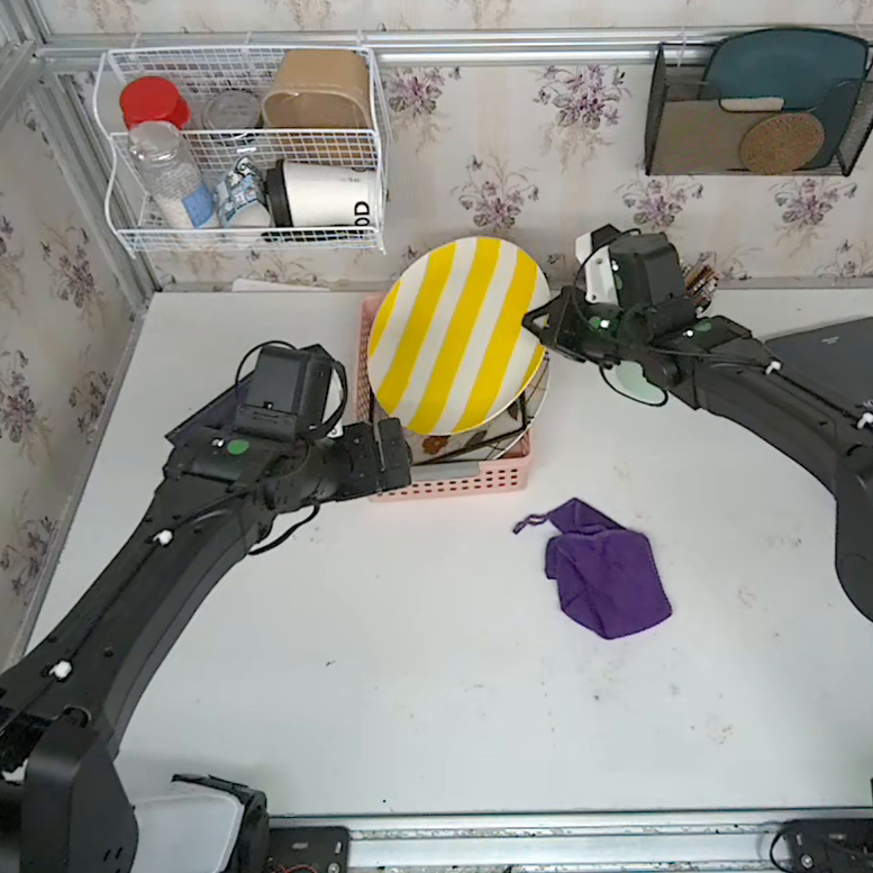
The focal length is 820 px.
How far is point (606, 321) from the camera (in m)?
0.83
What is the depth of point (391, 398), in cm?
99.4
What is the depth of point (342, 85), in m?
0.90
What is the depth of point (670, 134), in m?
0.97
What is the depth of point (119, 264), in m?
1.20
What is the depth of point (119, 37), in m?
0.96
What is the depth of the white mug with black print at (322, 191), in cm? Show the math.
Opposite edges: (265, 191), (379, 191)
Actual size ≈ 12.7 cm
Size in pixels = 379 − 265 = 114 px
Distance from the camera = focal length × actual size / size in pixels = 820 × 12.7 / 114 = 91.4 cm
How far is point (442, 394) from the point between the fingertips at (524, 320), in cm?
13.1
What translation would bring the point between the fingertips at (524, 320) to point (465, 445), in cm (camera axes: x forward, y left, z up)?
3.1, 6.9, -14.6
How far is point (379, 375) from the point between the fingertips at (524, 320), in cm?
19.9
